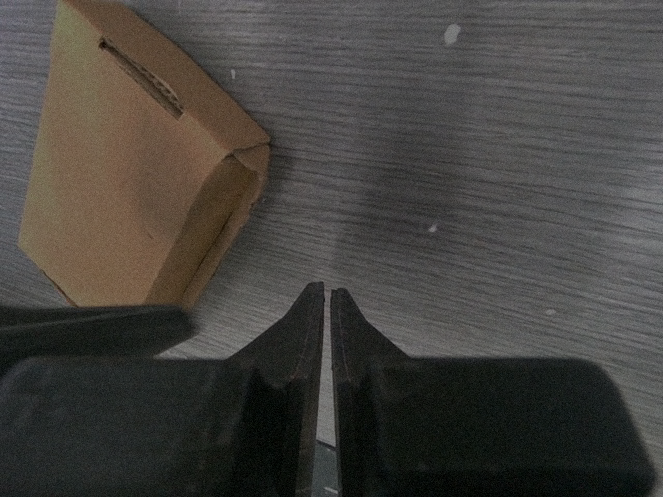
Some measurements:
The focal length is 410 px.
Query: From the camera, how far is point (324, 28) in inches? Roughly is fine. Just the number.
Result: 5
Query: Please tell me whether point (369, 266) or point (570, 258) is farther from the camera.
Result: point (369, 266)
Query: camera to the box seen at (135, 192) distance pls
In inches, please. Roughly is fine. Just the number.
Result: 6
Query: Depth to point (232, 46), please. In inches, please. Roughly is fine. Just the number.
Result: 6
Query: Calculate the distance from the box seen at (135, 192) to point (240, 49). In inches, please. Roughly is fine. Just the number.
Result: 3
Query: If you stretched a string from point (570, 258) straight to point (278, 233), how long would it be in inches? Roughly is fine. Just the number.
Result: 4
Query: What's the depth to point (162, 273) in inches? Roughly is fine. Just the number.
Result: 6
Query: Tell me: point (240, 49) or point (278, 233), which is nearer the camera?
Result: point (240, 49)
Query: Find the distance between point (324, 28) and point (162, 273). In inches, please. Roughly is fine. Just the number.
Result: 4
